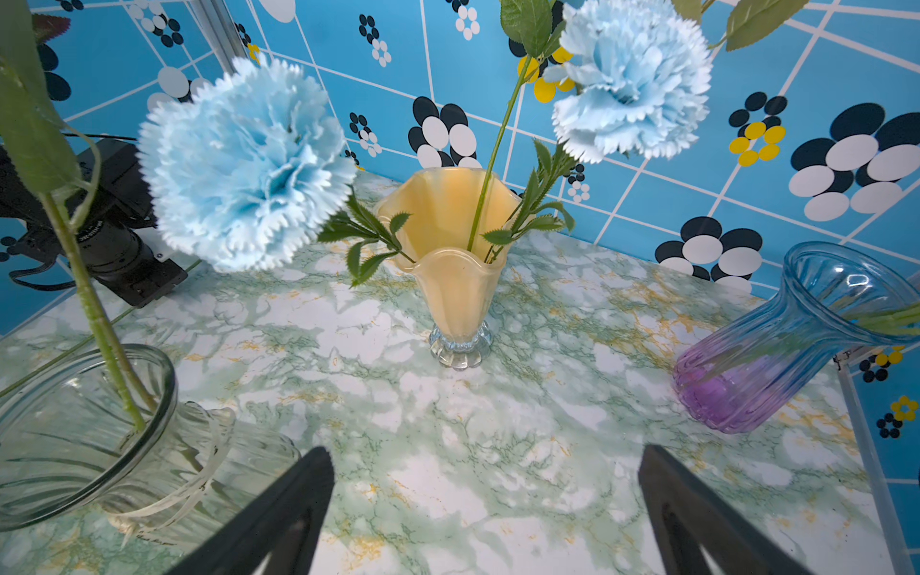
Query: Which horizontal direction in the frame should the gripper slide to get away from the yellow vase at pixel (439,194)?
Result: right
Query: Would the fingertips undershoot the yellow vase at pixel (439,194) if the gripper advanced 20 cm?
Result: yes
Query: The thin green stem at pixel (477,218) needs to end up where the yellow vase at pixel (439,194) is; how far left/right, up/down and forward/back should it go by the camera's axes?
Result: left 4.2 cm, up 2.2 cm and back 1.4 cm
